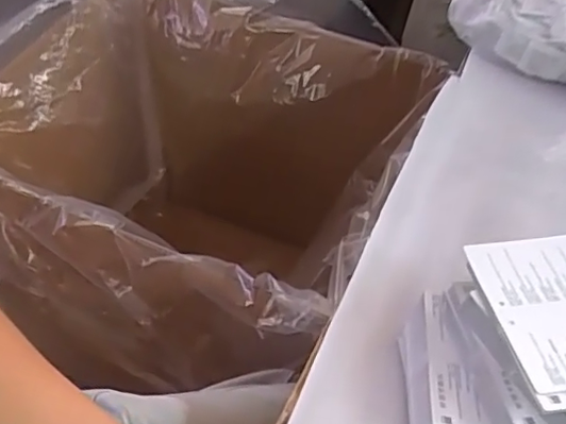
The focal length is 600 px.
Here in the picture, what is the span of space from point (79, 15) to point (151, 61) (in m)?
0.158

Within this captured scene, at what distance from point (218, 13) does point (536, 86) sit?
50.5cm

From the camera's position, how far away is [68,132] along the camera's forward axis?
864mm

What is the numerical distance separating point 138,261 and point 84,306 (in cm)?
19.4

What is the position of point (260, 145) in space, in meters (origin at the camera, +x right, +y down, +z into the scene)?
(-0.044, -0.116, 1.069)

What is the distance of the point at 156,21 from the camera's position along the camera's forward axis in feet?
3.304

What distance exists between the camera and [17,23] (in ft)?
2.708

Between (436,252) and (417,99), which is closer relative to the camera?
(436,252)

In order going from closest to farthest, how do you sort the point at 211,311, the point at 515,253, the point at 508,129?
the point at 515,253 → the point at 508,129 → the point at 211,311

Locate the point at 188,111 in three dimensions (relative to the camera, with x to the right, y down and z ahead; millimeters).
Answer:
(-165, -173, 1038)

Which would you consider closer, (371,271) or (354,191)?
(371,271)

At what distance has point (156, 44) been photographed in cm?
100.8

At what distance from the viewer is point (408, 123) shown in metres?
0.978

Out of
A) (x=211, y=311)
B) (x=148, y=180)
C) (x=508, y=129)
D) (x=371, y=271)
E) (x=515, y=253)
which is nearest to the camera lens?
(x=515, y=253)

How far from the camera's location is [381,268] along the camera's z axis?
502mm

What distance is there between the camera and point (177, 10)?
100.3cm

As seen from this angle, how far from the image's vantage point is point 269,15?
0.983 m

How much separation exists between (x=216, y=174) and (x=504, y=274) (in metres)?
0.851

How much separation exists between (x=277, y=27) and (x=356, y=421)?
2.365 ft

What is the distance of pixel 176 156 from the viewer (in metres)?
1.168

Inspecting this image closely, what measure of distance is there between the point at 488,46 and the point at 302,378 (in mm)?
433

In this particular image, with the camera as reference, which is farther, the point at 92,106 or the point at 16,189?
the point at 92,106

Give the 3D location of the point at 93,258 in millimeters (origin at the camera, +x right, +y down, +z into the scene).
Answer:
(-232, 57, 711)
